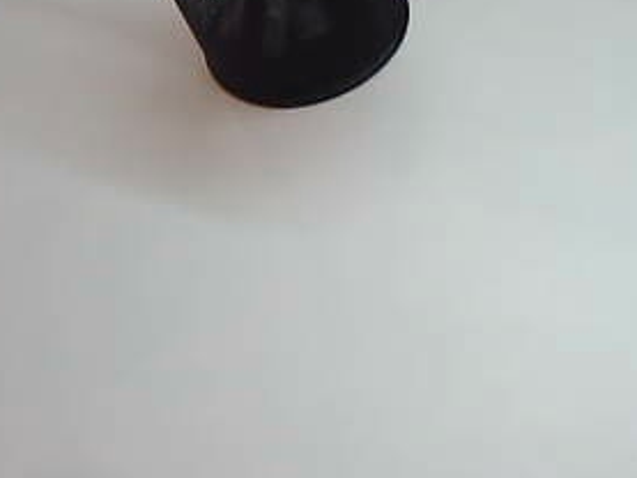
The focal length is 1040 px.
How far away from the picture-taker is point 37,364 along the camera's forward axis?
37.0 centimetres

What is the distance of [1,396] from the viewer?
367mm

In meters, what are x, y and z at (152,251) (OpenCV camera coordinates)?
(-0.057, 0.005, 0.384)

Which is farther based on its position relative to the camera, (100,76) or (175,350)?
(100,76)

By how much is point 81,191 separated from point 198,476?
135 mm

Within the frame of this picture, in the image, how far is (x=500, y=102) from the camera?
0.378 metres

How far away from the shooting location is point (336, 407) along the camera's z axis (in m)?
0.324

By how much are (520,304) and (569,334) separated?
1.9 centimetres

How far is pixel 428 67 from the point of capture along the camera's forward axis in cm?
39.8

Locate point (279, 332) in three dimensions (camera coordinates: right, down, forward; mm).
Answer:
(-12, 30, 348)

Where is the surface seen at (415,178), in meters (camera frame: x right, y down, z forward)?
(0.034, -0.022, 0.369)

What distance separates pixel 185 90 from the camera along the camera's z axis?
1.409 ft

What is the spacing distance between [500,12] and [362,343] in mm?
151

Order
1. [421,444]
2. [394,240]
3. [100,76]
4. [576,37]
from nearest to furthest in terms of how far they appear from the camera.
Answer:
1. [421,444]
2. [394,240]
3. [576,37]
4. [100,76]

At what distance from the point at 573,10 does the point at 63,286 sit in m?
0.213

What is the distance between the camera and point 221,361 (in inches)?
13.69

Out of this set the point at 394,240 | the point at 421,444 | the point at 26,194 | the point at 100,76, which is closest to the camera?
the point at 421,444

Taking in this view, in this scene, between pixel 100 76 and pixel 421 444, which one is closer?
pixel 421 444

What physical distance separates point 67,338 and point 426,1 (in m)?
0.187

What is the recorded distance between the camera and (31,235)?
15.99 inches

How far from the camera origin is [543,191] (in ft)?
1.143

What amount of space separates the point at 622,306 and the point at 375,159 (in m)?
0.110
